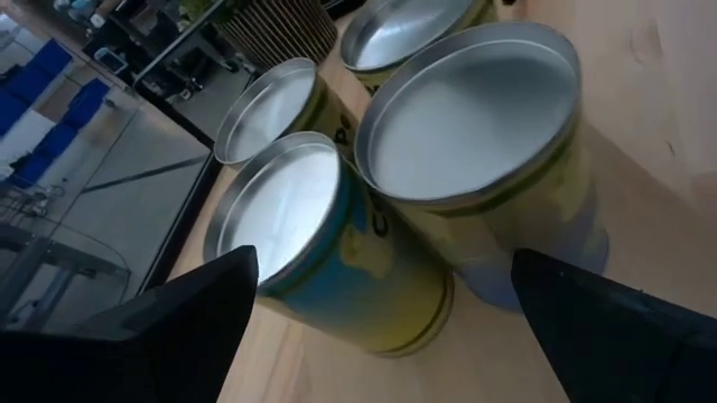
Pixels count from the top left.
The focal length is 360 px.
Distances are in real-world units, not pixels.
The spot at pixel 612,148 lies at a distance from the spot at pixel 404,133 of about 11.8 cm.
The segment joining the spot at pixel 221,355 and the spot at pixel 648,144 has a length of 24.6 cm.
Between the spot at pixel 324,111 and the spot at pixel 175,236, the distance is 35.8 cm.
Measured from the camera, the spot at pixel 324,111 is 16.5 cm away.
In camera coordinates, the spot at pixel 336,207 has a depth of 11.4 cm.
